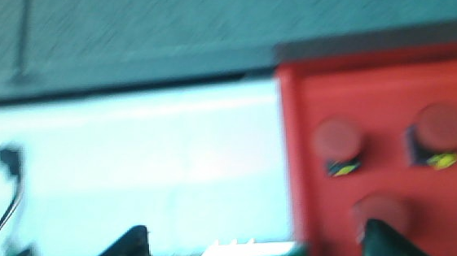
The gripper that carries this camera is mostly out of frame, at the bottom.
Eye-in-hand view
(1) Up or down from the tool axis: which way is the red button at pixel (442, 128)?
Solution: down
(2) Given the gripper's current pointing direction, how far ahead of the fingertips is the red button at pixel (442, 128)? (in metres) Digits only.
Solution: 0.179
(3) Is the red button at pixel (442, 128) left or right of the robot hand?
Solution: right
